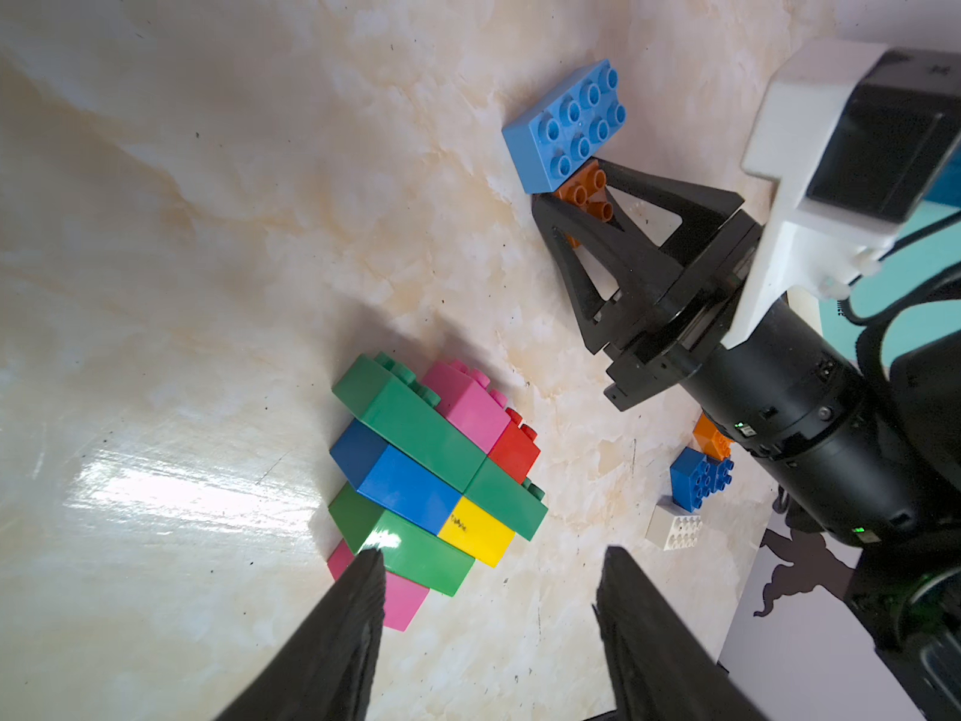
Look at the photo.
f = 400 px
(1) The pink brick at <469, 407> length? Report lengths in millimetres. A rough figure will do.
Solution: 42 millimetres
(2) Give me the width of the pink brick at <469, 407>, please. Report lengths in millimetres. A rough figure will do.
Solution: 24 millimetres
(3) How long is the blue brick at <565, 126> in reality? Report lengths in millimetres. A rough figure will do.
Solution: 64 millimetres
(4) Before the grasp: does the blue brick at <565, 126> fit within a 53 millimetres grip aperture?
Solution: yes
